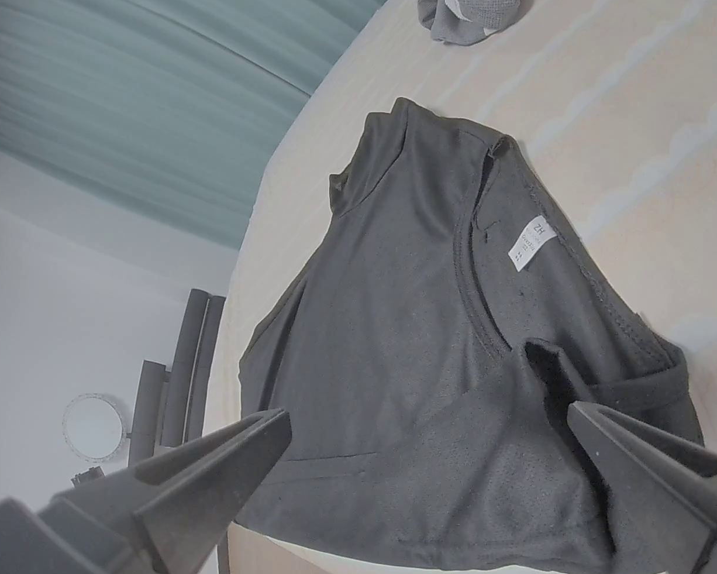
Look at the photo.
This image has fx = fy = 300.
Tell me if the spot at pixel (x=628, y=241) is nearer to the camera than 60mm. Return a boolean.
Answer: false
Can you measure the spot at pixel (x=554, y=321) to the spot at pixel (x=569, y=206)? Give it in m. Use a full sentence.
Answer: The spot at pixel (x=554, y=321) and the spot at pixel (x=569, y=206) sit about 0.068m from each other.
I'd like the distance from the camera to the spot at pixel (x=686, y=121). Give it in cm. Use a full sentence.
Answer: The estimated depth of the spot at pixel (x=686, y=121) from the camera is 8.2cm.
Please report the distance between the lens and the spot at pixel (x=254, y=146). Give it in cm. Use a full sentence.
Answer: Measured from the camera, the spot at pixel (x=254, y=146) is 177.0cm away.
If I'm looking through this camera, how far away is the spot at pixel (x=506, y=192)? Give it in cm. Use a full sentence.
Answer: The spot at pixel (x=506, y=192) has a depth from the camera of 17.5cm.
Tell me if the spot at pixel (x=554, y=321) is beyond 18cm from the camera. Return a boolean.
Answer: false
